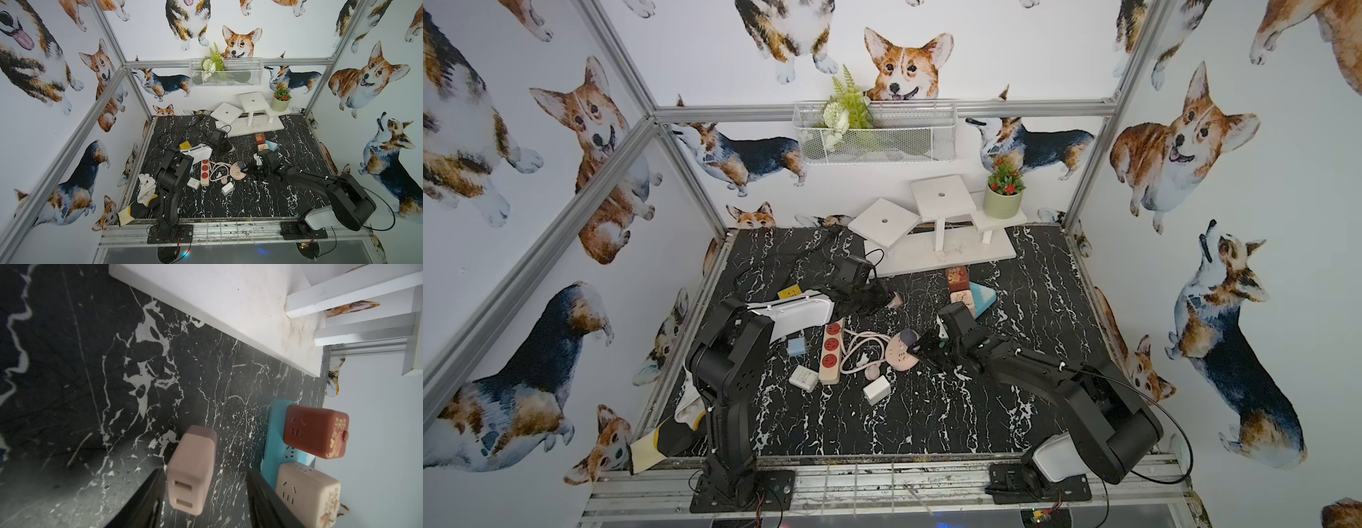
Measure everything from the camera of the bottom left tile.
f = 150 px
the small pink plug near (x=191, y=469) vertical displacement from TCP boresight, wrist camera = 0.4 inches up
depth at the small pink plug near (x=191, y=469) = 3.4 inches
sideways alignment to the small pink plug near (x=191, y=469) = 0.4 inches to the left
